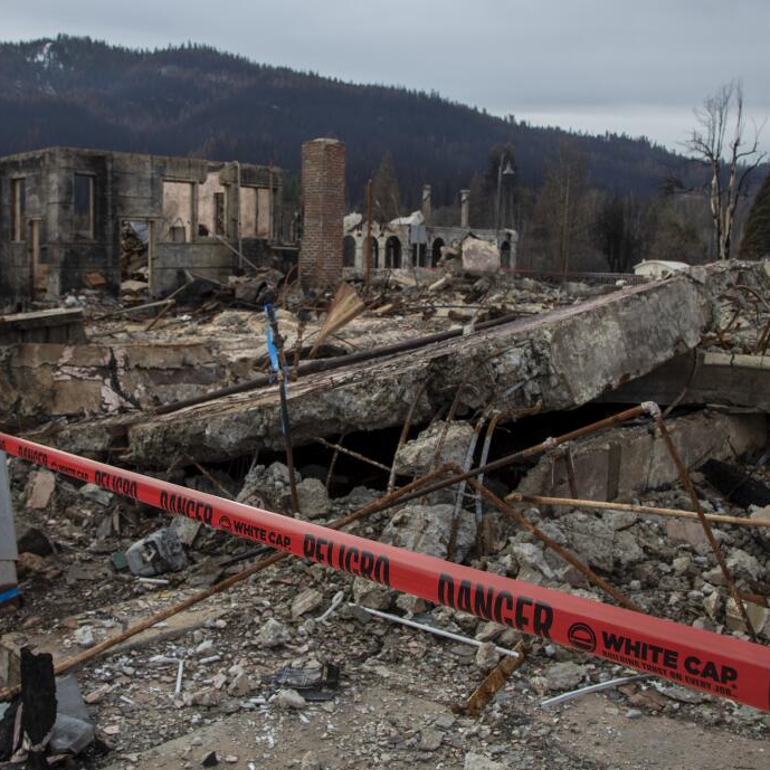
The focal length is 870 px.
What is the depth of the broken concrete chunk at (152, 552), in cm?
454.3
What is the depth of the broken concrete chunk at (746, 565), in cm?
435.9
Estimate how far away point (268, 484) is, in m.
4.961
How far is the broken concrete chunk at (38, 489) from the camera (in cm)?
560.9
